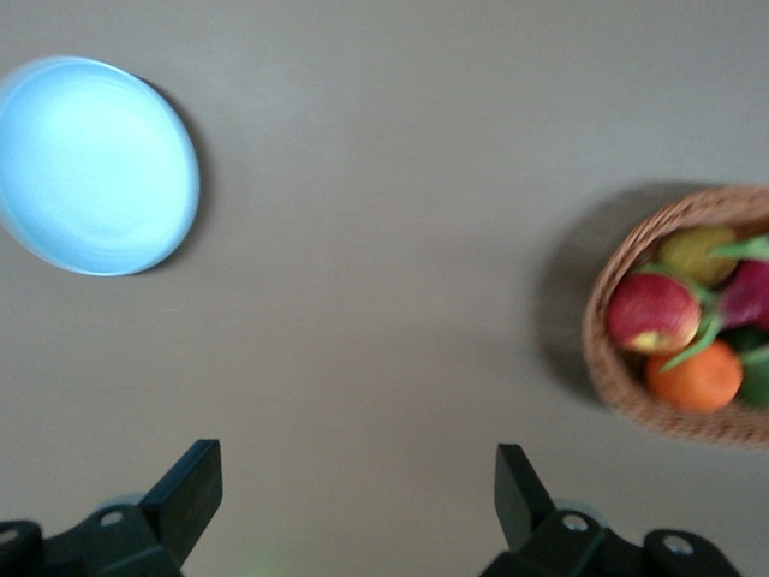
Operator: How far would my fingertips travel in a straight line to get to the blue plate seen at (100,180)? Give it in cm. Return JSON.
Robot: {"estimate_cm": 43.9}
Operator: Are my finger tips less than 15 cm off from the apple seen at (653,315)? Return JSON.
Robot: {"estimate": false}
